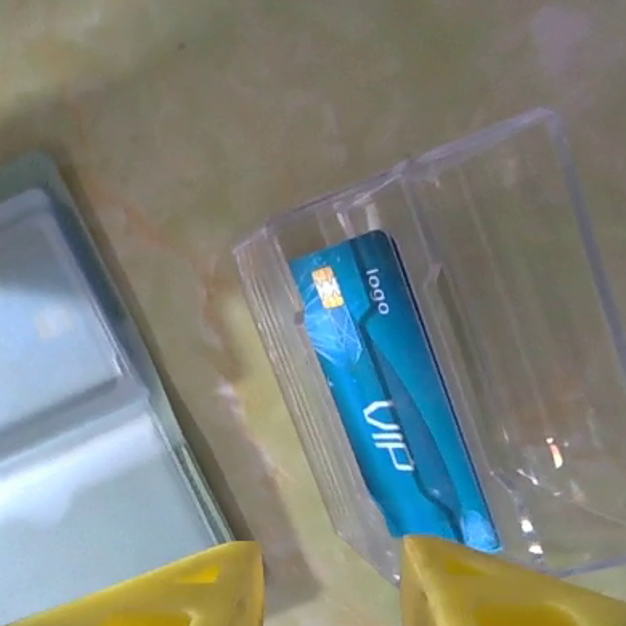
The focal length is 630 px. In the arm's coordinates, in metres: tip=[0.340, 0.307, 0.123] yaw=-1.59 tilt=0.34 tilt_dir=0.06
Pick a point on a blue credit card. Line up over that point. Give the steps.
Blue credit card: at (365, 326)
Where the gripper would land: (337, 428)
Offset right in the picture ≈ 0.007 m
Offset up in the picture ≈ 0.030 m
Picture right, in the arm's axes = (cos(yaw), sin(yaw)) = (cos(-1.59), sin(-1.59)) = (-0.019, -1.000)
Picture up, in the arm's axes = (-sin(yaw), cos(yaw)) = (1.000, -0.019)
Move = offset right · picture right + offset up · picture up = 0.007 · (-0.019, -1.000) + 0.030 · (1.000, -0.019) = (0.030, -0.008) m
New position = tip + move = (0.340, 0.307) + (0.030, -0.008) = (0.370, 0.299) m
Length of the move = √(0.030² + (-0.008)²) = 0.031 m
Lined up before moving (within 0.02 m)? 0.031 ≥ 0.02, so no
